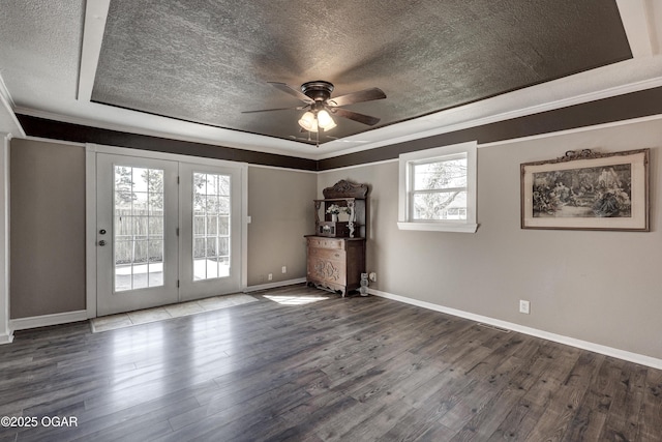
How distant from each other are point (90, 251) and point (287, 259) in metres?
2.88

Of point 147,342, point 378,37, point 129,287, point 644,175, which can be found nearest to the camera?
point 378,37

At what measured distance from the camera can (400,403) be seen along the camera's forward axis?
2.18 metres

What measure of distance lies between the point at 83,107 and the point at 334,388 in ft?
12.4

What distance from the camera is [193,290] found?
185 inches

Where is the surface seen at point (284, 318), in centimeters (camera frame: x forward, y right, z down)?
(391, -58, 122)

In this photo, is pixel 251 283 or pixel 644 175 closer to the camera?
pixel 644 175

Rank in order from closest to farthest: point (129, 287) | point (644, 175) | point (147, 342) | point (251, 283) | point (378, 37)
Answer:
point (378, 37), point (644, 175), point (147, 342), point (129, 287), point (251, 283)

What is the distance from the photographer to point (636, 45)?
6.84ft

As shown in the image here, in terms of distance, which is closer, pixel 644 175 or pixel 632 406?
pixel 632 406

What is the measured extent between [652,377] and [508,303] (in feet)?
4.03

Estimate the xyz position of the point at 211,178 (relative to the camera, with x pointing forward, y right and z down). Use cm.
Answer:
(485, -186, -66)

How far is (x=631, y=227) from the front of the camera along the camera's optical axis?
2.77 meters

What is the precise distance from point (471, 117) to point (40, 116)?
4931 mm

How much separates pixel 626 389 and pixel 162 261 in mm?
5083

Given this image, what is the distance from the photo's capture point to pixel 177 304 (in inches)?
175

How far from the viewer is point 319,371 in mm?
2621

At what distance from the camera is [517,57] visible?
230 centimetres

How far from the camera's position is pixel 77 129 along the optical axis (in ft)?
12.3

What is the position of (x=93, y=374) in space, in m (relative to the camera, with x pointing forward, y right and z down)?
(2.54, -1.94, 1.25)

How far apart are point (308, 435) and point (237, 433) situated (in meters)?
0.43

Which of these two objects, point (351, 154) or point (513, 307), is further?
point (351, 154)

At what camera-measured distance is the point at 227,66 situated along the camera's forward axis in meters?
2.44
